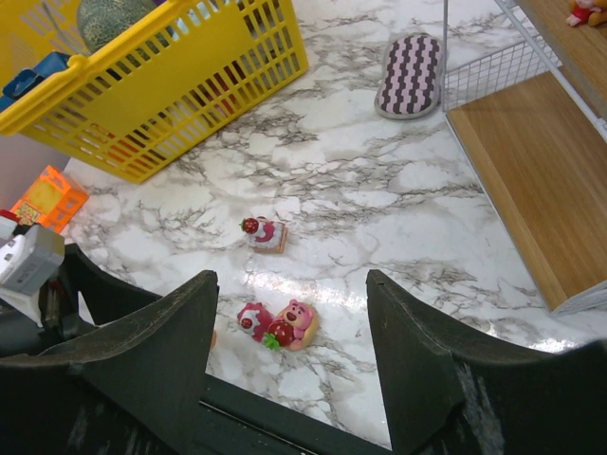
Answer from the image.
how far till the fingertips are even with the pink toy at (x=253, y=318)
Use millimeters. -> About 127 mm.
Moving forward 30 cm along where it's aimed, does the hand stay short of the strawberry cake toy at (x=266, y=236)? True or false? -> False.
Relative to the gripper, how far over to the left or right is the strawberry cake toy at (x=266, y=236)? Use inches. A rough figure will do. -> 2 in to the left.
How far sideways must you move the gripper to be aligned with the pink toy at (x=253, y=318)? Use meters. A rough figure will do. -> 0.06 m to the left.
